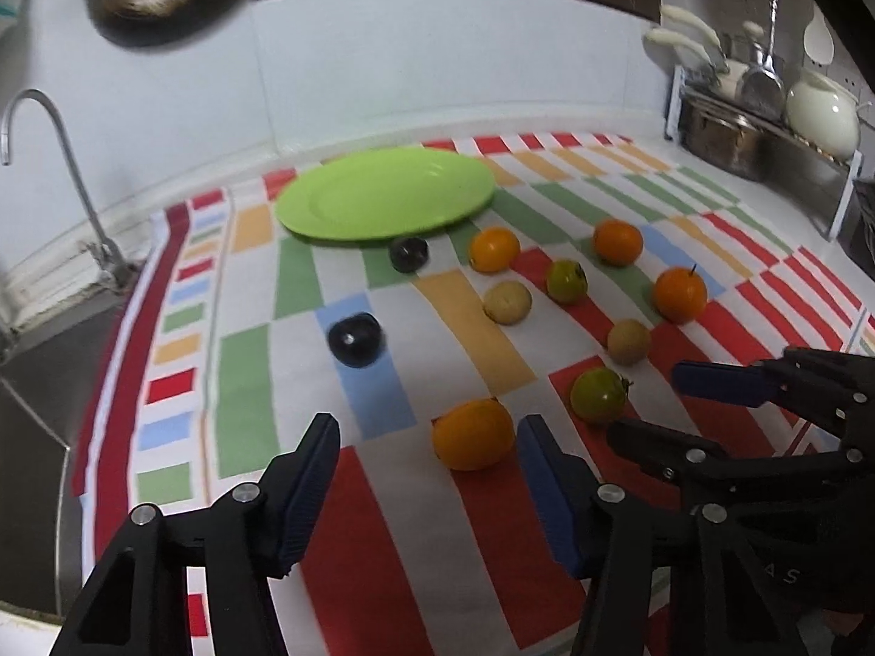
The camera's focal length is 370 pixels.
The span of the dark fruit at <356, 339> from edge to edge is 3 cm.
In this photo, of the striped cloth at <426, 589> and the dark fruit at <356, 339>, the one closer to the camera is the striped cloth.
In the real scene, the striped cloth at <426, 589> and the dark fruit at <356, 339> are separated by 13 cm, point to point.
